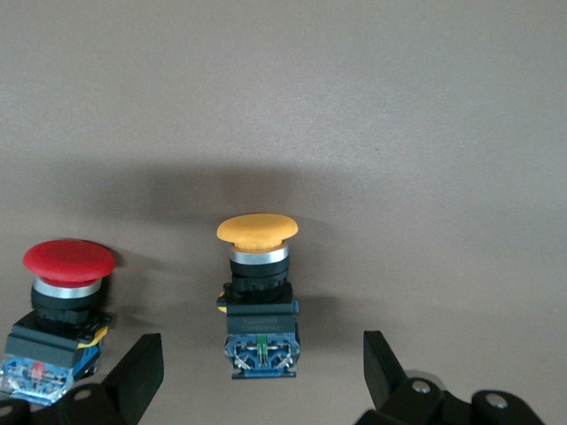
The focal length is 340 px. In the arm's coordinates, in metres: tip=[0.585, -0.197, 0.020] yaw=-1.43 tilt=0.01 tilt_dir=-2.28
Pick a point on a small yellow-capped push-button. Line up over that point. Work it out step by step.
Small yellow-capped push-button: pixel (258, 297)
Going straight down, the gripper lands at: (263, 334)
Error right in the image ≈ -0.001 m
Error up in the image ≈ 0.018 m
Image right, in the arm's axes = (cos(yaw), sin(yaw)) = (cos(-1.43), sin(-1.43)) = (0.140, -0.990)
Image up, in the arm's axes = (-sin(yaw), cos(yaw)) = (0.990, 0.140)
Move = error right · image right + error up · image up = -0.001 · (0.140, -0.990) + 0.018 · (0.990, 0.140) = (0.018, 0.004) m
Goal = tip + move = (0.585, -0.197) + (0.018, 0.004) = (0.603, -0.193) m
Length of the move = √(0.018² + 0.004²) = 0.018 m
Lined up before the move (within 0.02 m)? 0.018 < 0.02, so yes
